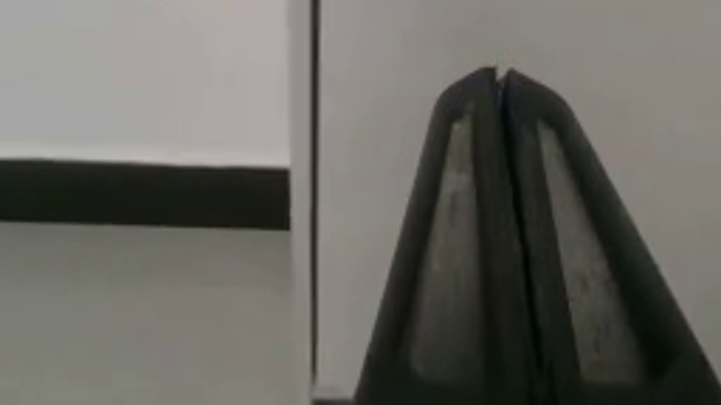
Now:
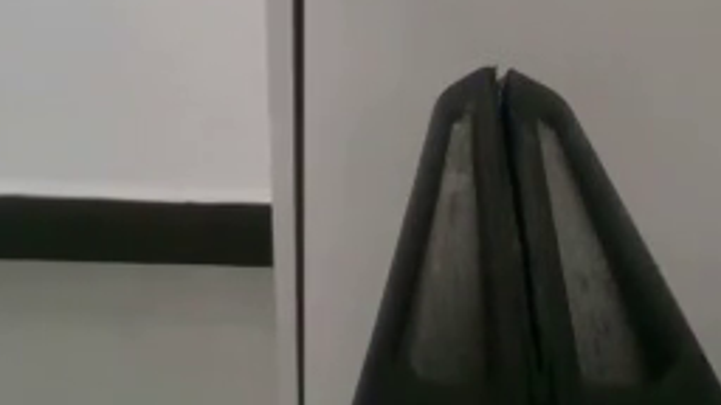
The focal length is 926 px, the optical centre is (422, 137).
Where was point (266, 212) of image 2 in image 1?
[284, 178]
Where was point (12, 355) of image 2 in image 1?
[38, 309]
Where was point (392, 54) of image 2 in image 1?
out of view
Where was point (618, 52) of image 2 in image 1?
out of view
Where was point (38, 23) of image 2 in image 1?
out of view
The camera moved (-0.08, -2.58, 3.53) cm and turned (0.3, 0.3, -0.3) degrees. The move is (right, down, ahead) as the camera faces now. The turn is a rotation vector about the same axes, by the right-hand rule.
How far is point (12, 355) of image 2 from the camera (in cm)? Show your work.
Match in image 1: (38, 309)
Lens distortion: small
Corrected for the turn = (38, 309) rotated by (-0.3, -0.3, 0.3) degrees = (31, 312)
Disparity in y = 312 - 355 = -43 px
Pixels from centre = 312 - 137 = 175 px
Depth = (focal length * move down - pixels from centre * move ahead) / disparity = (926 * (-2.58) - 175 * 3.53) / (-43) = (-2389.08 - 617.75) / (-43) = -3006.83 / (-43) = 69.9 cm
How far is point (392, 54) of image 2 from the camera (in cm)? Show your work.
Match in image 1: out of view, so can't triangulate
Depth ~ 30.5 cm
